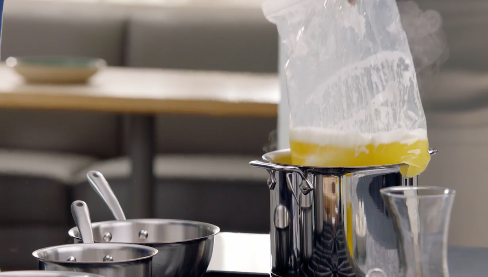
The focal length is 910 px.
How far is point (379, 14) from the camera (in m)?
1.531
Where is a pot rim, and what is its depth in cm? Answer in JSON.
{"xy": [287, 152], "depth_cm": 153.4}
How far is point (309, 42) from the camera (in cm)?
149.7
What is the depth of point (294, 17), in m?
1.493
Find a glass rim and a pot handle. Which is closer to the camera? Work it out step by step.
Glass rim: at (419, 187), depth ≈ 114.4 cm
Pot handle: at (286, 169), depth ≈ 132.4 cm
Comparison: 114.4 < 132.4
Answer: glass rim
